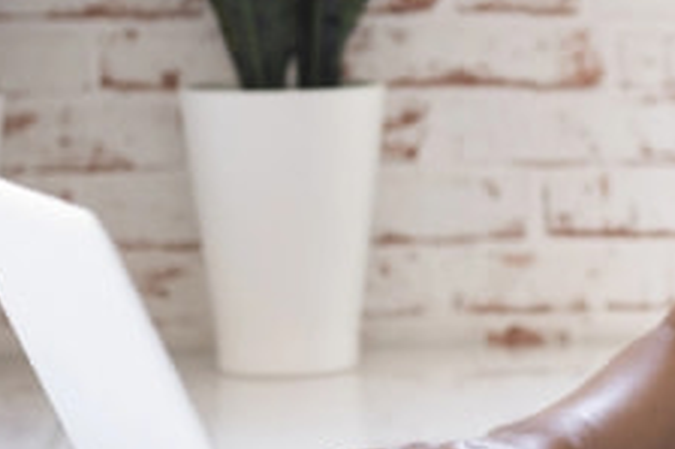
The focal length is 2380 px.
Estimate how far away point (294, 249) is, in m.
2.781
